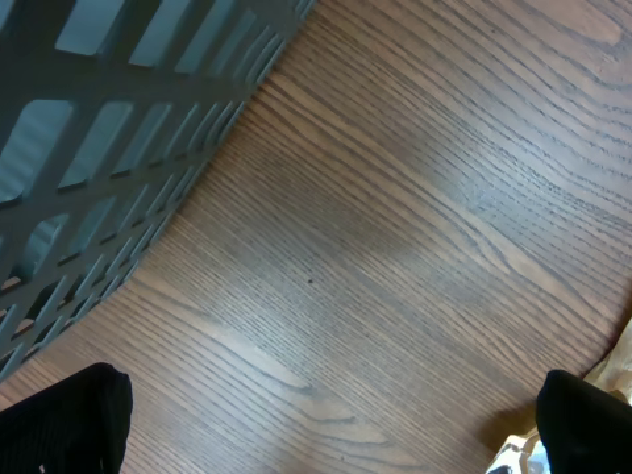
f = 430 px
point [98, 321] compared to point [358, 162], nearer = Point [358, 162]
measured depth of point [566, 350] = 10.5 in
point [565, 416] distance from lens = 3.3 in
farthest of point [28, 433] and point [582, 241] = Point [582, 241]
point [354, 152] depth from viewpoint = 10.2 in
